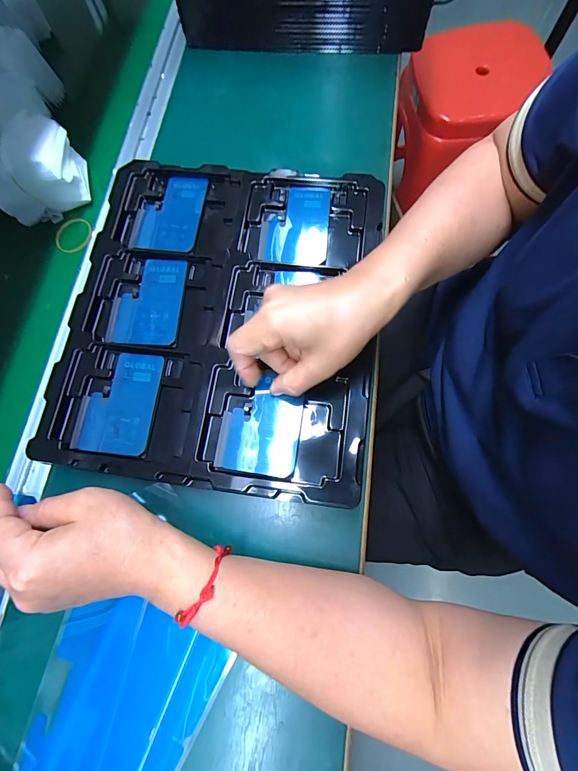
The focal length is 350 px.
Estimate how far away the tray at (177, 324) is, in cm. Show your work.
Opposite edges: (51, 371), (374, 369)
True size ≈ 30.1 cm
Apparent size = √((374 - 51)² + (371 - 369)²) = 323 px
Depth = focal length · true size / apparent size = 350 · 30.1 / 323 = 32.6 cm
